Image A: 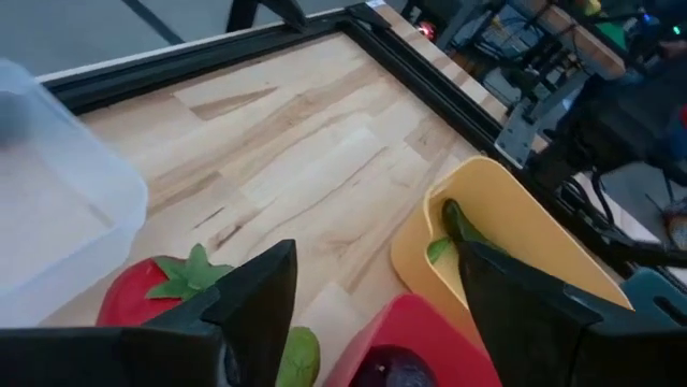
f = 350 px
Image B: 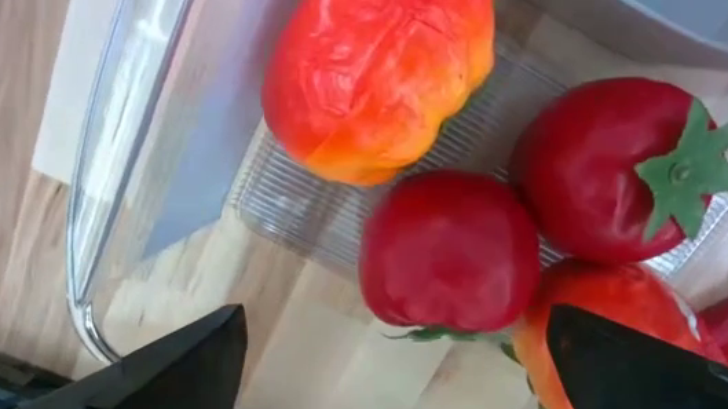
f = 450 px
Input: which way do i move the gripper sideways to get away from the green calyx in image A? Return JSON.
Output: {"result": "right"}
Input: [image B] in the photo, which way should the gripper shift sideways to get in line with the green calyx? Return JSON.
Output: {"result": "right"}
